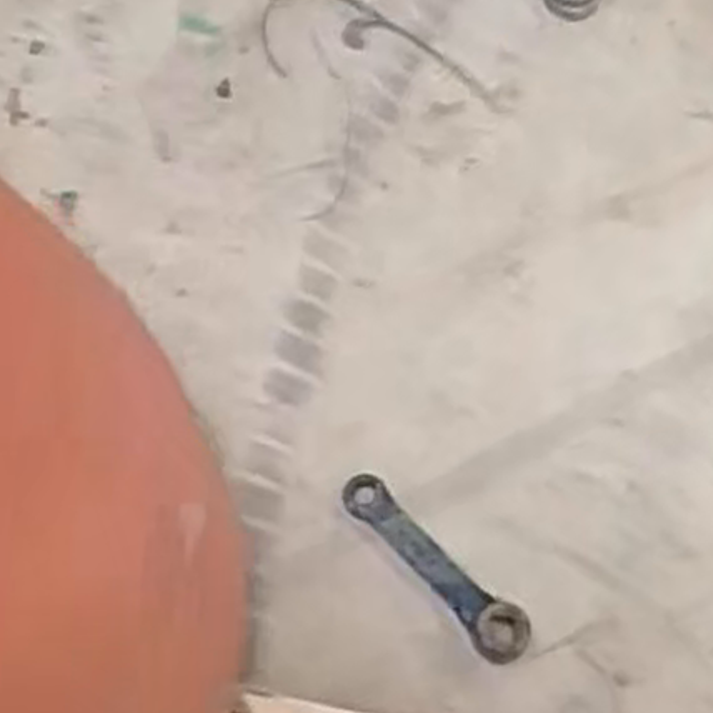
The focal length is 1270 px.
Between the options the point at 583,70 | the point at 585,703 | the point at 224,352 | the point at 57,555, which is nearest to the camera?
the point at 57,555

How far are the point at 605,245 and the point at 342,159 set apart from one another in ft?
0.539

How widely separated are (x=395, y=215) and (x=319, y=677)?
0.876 ft

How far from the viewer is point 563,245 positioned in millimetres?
731

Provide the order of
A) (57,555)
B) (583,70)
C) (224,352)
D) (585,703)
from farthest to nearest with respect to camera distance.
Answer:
(583,70), (224,352), (585,703), (57,555)

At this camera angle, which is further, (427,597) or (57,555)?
(427,597)

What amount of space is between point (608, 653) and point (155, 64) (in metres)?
0.434

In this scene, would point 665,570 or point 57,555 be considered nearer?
point 57,555

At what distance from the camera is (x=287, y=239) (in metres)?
0.740

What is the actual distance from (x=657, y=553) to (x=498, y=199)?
0.746 ft

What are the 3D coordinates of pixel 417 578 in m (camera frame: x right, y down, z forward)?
(0.031, 0.114, 0.652)

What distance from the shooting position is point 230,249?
736 millimetres

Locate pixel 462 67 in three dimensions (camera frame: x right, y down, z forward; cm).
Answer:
(6.5, -17.8, 78.6)

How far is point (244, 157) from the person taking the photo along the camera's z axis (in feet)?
2.517

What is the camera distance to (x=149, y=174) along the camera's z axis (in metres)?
0.750

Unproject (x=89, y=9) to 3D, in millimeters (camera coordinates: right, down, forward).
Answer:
(-168, -219, 808)

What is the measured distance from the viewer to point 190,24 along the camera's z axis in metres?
0.803

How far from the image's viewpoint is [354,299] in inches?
28.56

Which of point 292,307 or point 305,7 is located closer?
point 292,307

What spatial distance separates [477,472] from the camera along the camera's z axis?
2.229 ft

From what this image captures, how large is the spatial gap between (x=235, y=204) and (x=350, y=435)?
6.32 inches

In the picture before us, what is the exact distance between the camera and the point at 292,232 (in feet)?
2.430

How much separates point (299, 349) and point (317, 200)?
9.4 cm
